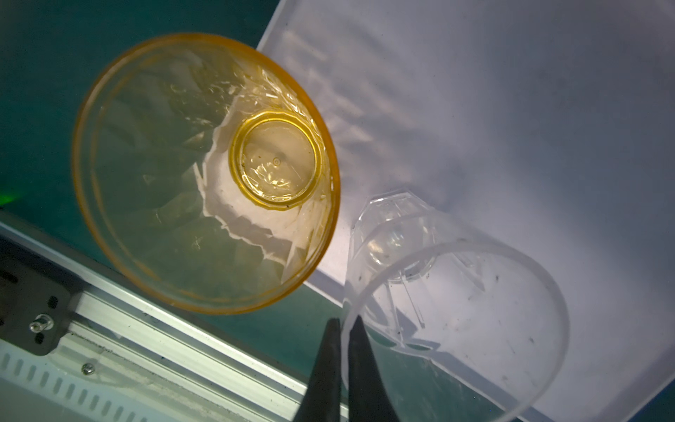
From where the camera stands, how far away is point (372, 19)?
0.145m

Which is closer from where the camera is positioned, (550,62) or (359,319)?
(359,319)

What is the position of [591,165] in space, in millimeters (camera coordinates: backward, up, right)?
(-165, 22, 178)

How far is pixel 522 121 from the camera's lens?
15.9 centimetres

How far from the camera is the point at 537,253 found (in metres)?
0.179

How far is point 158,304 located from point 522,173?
290 mm

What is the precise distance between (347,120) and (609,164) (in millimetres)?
186

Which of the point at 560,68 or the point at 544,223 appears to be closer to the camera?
the point at 560,68

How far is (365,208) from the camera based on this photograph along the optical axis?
0.560 ft

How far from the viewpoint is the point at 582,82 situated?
0.504 ft

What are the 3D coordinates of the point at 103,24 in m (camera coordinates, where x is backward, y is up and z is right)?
(-0.147, 0.102, -0.146)

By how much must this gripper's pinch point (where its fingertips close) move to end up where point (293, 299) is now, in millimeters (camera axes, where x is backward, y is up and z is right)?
(-93, -23, -35)

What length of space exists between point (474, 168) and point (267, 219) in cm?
14.9

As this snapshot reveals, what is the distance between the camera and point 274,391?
0.677ft

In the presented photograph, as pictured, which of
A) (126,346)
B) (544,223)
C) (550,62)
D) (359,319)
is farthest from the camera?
(126,346)

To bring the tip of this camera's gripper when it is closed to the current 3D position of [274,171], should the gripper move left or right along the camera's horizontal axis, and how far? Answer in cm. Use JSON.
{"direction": "left", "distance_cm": 4.4}

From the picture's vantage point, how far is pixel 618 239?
0.579 feet

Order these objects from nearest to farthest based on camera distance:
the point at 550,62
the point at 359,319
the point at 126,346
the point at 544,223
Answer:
the point at 359,319, the point at 550,62, the point at 544,223, the point at 126,346

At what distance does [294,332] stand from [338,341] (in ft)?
0.436

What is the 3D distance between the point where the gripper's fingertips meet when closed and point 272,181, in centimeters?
10.5

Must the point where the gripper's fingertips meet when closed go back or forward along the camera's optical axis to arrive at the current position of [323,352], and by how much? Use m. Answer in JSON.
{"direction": "back", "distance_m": 0.019}

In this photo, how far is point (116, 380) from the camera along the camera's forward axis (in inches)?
7.92

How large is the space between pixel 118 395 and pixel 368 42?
0.329m

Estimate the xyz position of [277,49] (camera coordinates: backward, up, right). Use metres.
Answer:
(-0.148, 0.088, -0.037)

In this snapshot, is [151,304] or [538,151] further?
[151,304]

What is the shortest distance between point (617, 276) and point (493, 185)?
126 millimetres

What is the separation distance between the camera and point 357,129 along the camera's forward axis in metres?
0.159
